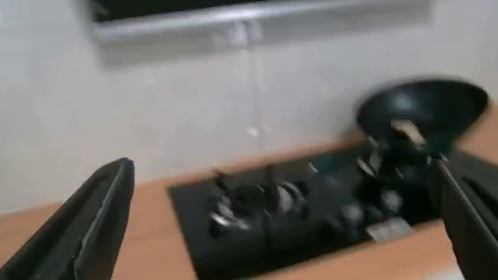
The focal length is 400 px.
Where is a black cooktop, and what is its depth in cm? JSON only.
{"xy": [270, 216], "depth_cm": 76.3}
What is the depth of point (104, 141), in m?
0.905
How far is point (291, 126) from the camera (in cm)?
104.1
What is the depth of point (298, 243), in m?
0.701
